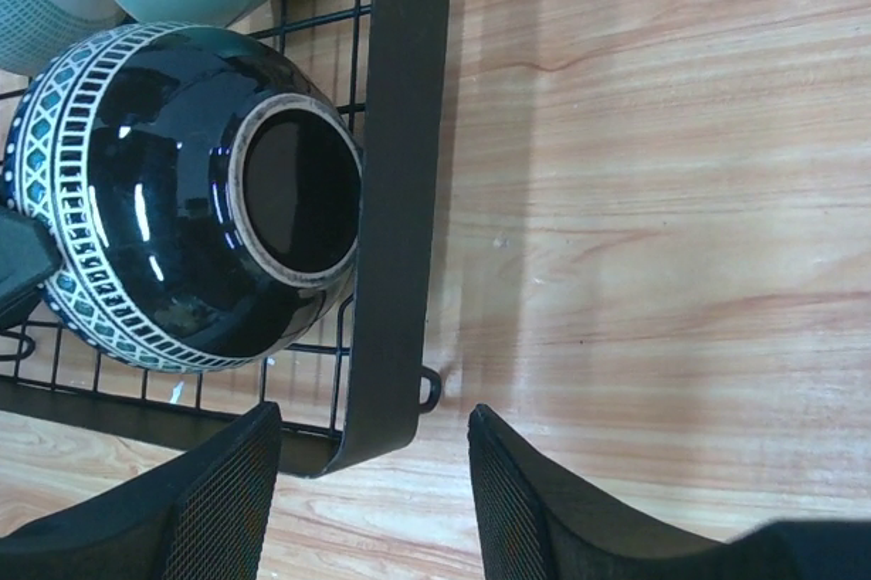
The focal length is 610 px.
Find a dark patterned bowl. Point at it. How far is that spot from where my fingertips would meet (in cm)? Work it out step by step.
Where the fingertips would meet: pixel (373, 417), depth ≈ 14.9 cm
Dark patterned bowl: pixel (183, 162), depth ≈ 15.2 cm
Ahead = object depth - fingertip depth = 15.2 - 14.9 = 0.3 cm
Right of the fingertips ≈ -4.7 cm
Down from the fingertips ≈ -6.3 cm
Total distance = sqrt(ahead^2 + right^2 + down^2) = sqrt(0.3^2 + (-4.7)^2 + (-6.3)^2) = 7.9 cm
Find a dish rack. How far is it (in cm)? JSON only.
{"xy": [33, 375], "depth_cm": 37.1}
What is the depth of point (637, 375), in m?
0.203
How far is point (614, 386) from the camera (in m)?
0.207
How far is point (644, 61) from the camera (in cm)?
20.1
